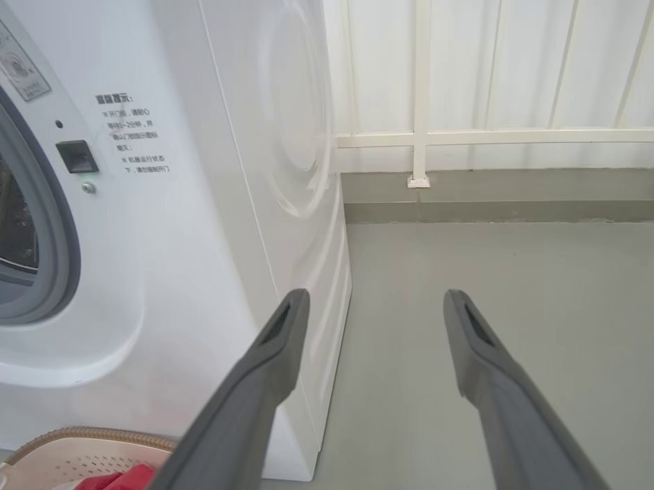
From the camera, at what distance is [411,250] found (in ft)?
3.175

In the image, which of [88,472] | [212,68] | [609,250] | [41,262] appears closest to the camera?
[212,68]

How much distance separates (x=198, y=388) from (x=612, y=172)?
139.9cm

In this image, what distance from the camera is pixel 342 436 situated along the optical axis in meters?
0.520

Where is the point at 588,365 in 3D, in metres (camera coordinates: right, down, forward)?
(0.480, 0.221, 0.551)

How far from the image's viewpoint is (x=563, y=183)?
105.5 cm

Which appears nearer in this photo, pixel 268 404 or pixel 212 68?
pixel 268 404

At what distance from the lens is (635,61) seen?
35.43 inches

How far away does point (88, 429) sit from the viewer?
433 millimetres

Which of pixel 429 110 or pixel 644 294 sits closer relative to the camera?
pixel 644 294

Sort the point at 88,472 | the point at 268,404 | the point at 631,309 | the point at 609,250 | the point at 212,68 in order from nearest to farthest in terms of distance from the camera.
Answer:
the point at 268,404, the point at 212,68, the point at 88,472, the point at 631,309, the point at 609,250

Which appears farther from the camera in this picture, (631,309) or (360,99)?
(360,99)

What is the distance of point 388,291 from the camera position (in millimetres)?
818

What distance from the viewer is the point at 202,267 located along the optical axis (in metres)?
0.263

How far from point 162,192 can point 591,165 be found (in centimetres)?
138.3

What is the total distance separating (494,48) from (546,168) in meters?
0.460

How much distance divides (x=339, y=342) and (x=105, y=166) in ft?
1.634

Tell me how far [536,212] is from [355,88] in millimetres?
697

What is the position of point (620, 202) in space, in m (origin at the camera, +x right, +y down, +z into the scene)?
(0.881, -0.134, 0.925)

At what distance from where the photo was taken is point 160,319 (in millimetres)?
301

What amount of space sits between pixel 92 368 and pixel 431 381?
0.499m

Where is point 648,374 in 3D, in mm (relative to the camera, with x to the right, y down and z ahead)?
(569, 228, 512)

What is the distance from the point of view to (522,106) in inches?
41.24
